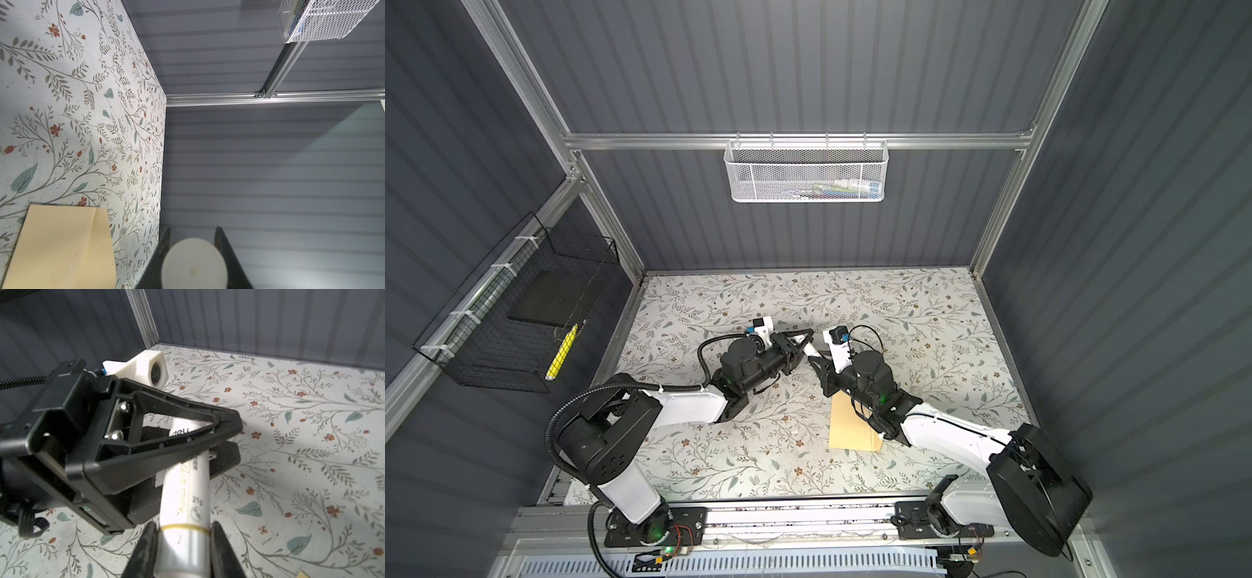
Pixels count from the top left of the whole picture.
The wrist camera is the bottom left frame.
* **tip-to-glue stick at (184, 492) offset:** 0.1 cm to the right; 2.0 cm up; 0.5 cm forward
